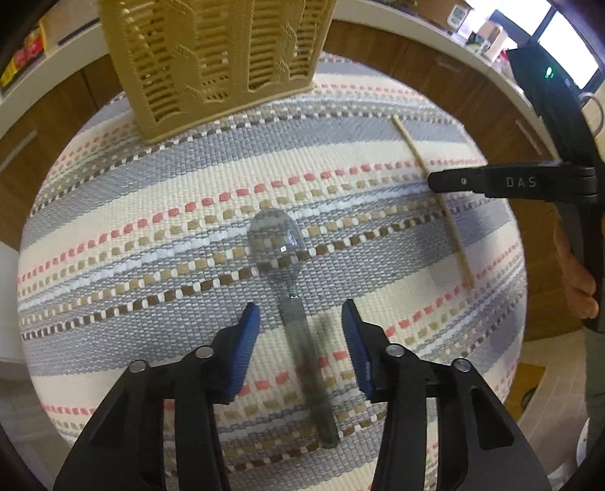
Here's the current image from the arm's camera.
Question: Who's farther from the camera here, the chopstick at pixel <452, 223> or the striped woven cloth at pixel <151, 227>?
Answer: the chopstick

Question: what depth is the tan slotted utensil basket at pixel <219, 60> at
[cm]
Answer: around 12.1 cm

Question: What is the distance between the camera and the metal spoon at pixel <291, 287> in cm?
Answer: around 14.1 cm

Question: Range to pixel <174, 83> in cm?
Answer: around 11.8 cm

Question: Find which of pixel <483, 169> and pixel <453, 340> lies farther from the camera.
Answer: pixel <453, 340>

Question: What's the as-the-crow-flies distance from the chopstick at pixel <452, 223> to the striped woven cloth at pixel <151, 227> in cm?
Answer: around 24.8 cm

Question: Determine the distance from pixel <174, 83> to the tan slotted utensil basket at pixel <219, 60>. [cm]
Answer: around 3.7 cm

